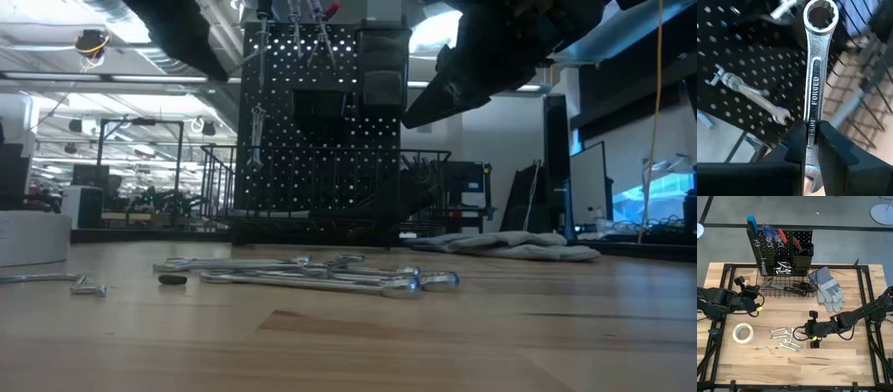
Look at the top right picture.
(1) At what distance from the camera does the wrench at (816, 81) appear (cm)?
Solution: 9.5 cm.
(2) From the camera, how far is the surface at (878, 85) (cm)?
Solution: 35.1 cm.
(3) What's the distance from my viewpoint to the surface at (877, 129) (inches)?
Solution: 12.3 in.
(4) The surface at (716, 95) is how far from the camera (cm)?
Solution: 24.9 cm.
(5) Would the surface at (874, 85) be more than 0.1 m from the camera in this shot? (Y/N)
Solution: Y.
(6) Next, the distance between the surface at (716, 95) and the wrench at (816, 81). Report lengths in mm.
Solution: 198 mm.
